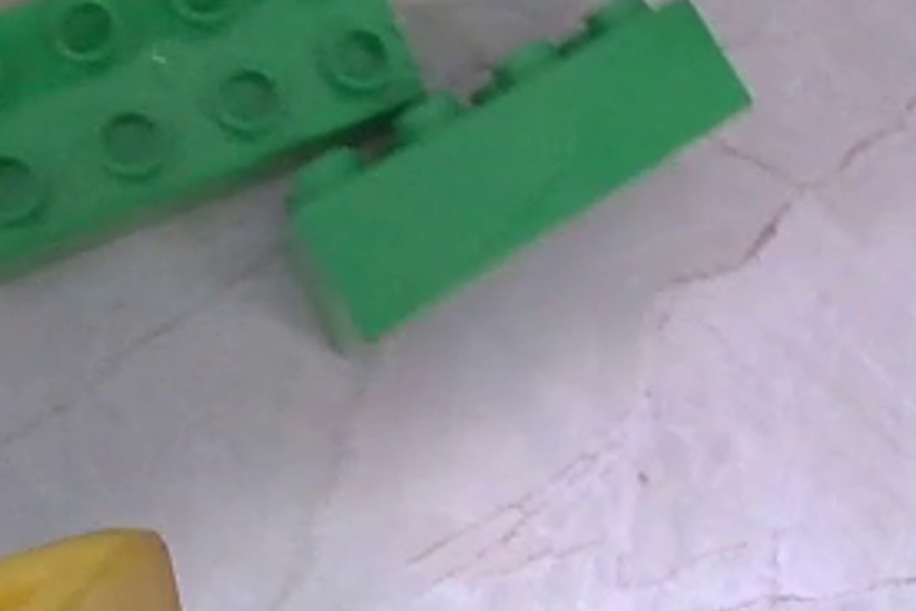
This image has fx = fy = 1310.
[request] Give me the width of the tipped green brick at (519,161), please. [m]
[reply] 0.021 metres
[request] What's the z-distance of the tipped green brick at (519,161) from the camera in m?
[reply] 0.173 metres
[request] What is the distance between the camera and the flat green brick at (154,127) in m?
[reply] 0.170 metres
[request] Along its longest axis, how long is the tipped green brick at (519,161) in m?
[reply] 0.065 metres
